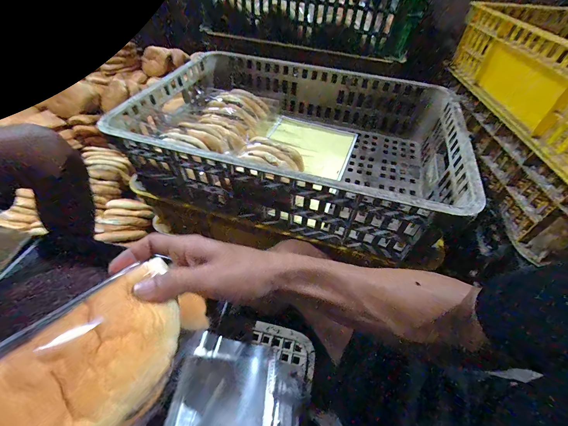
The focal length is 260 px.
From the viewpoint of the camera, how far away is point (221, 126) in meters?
0.56

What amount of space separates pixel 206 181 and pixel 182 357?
0.926 feet

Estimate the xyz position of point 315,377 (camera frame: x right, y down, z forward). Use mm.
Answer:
(57, 302, 475)

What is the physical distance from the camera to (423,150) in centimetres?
60.4

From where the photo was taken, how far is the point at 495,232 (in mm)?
518

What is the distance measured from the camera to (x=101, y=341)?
16.9cm

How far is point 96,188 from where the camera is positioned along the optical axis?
0.89 m

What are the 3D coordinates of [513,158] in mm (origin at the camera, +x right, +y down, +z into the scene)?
(428, -101, 481)

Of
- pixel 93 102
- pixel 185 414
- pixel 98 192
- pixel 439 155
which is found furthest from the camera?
pixel 93 102

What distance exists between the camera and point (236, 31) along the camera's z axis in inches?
29.76

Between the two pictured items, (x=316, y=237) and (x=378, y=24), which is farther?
(x=378, y=24)

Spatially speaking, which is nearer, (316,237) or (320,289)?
(320,289)

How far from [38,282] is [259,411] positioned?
1.709ft

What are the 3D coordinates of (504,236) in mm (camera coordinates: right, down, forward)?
(427, 45, 500)

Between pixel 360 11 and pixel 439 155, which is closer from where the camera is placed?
pixel 439 155

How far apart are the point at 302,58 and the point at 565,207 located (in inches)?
26.83

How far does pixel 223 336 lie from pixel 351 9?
30.97 inches

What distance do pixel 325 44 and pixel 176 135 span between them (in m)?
0.50

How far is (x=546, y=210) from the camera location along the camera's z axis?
42.2 cm

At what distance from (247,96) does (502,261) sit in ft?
2.20

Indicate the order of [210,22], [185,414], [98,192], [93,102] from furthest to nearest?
[93,102] → [98,192] → [210,22] → [185,414]

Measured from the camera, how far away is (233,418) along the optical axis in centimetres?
36.5

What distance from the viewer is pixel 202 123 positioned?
54.0cm
